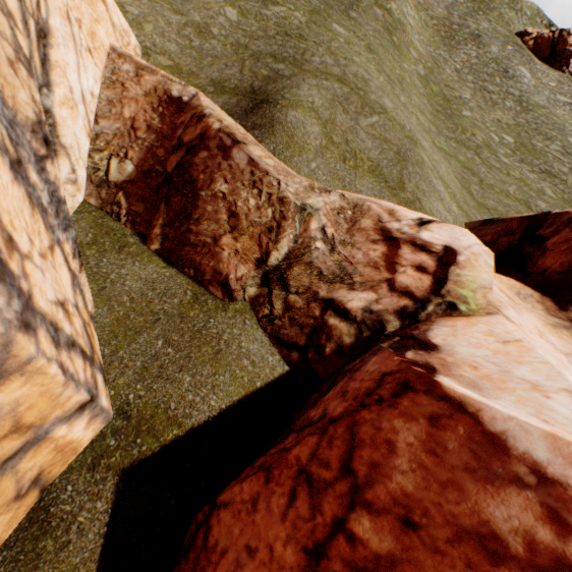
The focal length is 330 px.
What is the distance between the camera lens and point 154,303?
688 centimetres

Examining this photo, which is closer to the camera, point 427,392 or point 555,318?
point 427,392

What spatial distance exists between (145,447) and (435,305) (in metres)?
5.67

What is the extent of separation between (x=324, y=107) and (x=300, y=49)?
573cm

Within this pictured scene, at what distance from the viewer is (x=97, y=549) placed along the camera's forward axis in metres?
4.20

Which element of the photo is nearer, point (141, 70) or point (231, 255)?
point (231, 255)

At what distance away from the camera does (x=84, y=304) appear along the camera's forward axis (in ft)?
20.3

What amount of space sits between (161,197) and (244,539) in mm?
7267

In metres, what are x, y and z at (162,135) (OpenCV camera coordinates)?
(-3.56, -4.32, 9.10)

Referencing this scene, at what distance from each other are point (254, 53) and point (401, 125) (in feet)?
23.8

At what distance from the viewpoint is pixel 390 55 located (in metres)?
22.1

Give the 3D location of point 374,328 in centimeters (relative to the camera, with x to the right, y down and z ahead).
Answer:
(167, 79, 630)

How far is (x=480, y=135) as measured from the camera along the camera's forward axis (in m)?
22.5

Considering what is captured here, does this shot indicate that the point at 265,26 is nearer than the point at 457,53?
Yes

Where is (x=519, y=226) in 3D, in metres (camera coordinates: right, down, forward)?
(7.66, -1.98, 10.83)

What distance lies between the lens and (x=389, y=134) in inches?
483

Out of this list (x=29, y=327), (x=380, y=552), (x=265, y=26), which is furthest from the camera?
(x=265, y=26)

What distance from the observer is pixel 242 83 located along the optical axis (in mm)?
12294

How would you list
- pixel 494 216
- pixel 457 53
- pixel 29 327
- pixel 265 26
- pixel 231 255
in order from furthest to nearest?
pixel 457 53 > pixel 265 26 > pixel 494 216 > pixel 231 255 > pixel 29 327

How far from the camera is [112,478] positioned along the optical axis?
4.77m

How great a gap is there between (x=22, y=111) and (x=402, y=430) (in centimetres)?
703

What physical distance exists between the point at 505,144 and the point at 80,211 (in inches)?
1059

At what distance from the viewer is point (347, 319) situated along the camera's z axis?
641 centimetres
